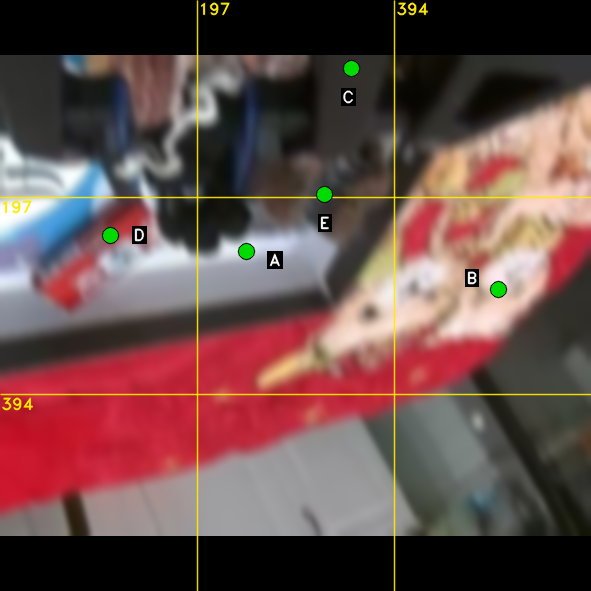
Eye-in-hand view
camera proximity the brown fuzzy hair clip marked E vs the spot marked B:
the brown fuzzy hair clip marked E
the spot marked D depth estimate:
204 mm
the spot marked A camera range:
271 mm
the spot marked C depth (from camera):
72 mm
